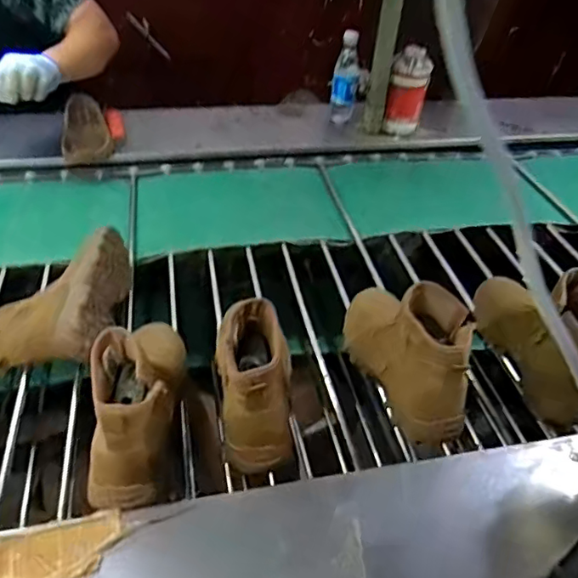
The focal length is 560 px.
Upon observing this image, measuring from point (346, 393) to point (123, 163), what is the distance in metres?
0.698

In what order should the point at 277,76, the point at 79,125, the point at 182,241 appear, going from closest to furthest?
the point at 182,241 → the point at 79,125 → the point at 277,76

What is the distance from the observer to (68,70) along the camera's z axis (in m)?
1.232

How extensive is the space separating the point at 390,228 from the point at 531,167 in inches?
19.20

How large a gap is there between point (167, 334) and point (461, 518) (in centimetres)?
42.5

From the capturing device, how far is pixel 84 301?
0.757 m

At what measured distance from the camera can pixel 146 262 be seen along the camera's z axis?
0.987 metres

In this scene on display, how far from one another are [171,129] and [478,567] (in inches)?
43.03

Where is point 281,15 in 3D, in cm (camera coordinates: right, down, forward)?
(-3.2, -120.9, 245.9)

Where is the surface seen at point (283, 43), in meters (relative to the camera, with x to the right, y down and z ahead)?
(-0.025, -1.122, 2.542)

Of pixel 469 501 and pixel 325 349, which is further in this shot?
pixel 325 349

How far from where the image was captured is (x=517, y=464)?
2.183 ft

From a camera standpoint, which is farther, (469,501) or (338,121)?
(338,121)

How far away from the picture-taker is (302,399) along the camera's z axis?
1.244 metres

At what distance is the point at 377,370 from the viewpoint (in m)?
0.750

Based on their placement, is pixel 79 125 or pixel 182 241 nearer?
pixel 182 241

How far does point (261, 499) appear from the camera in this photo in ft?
2.012

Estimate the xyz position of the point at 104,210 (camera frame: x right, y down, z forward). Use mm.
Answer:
(-363, -154, 1090)

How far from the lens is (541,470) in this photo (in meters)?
0.669

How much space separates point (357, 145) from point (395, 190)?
7.04 inches

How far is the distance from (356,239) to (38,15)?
2.806 ft

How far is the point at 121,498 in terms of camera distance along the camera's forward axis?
0.596 metres

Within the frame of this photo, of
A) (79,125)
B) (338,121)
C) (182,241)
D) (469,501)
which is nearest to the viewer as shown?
(469,501)
